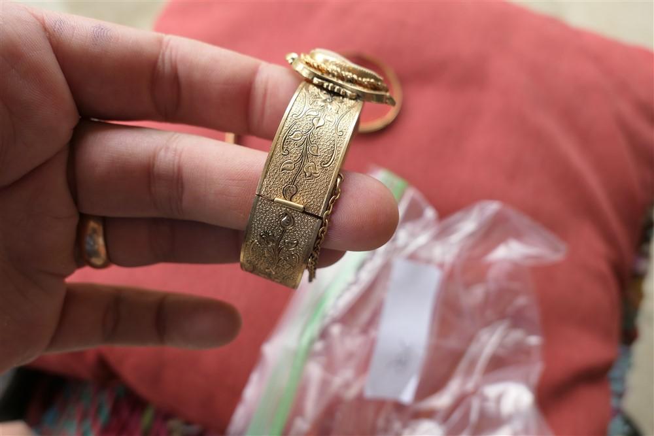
Planning a pinch grasp: is the white paper tag inside bag @ (403, 332) narrower than the 30 mm finger gap?
yep
Camera-to-gold chain link @ (324, 229) range? A rough figure will do.
The gold chain link @ (324, 229) lies at roughly 169 mm from the camera.
Along the viewing direction, how far away is the gold jewelry @ (307, 166)? A rough figure will do.
In this image, the depth of the gold jewelry @ (307, 166) is roughly 169 mm.
I need the length of the white paper tag inside bag @ (403, 332). A rough figure will do.
Measured end to end, the white paper tag inside bag @ (403, 332) is approximately 48 mm.
How far into the scene is the white paper tag inside bag @ (403, 332), counting from the camera? A rough figure will do.
The distance from the camera to the white paper tag inside bag @ (403, 332) is 239 mm.
